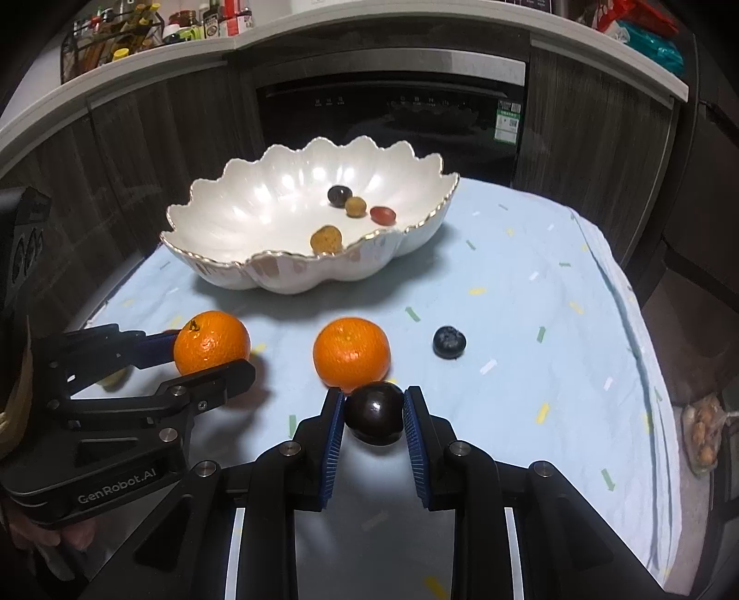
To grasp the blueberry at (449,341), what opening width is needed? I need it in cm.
Looks like 2.2 cm.
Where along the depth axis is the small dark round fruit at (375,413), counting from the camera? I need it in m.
Approximately 0.111 m.
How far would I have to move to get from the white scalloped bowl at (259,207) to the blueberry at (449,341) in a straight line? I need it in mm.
Just about 280 mm.
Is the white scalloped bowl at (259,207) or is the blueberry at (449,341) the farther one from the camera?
Probably the white scalloped bowl.
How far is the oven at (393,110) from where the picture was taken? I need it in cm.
The oven at (393,110) sits about 44.6 cm away.
